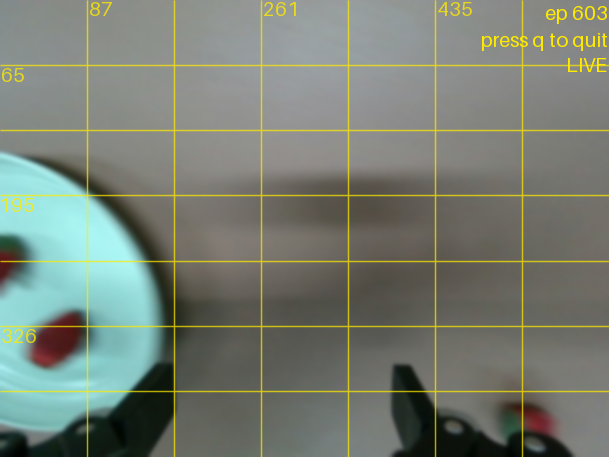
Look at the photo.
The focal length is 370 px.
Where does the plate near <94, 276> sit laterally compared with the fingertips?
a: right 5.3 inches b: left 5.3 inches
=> b
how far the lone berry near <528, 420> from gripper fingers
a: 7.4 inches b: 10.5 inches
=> a
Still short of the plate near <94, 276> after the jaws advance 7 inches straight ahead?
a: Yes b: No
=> b
